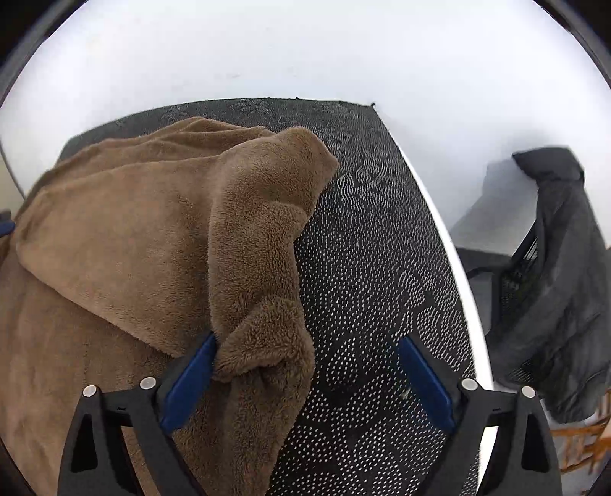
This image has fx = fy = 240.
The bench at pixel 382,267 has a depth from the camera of 15.4 centimeters.
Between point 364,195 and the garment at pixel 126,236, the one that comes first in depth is the garment at pixel 126,236.
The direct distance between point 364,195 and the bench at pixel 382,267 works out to 7.7 centimeters.
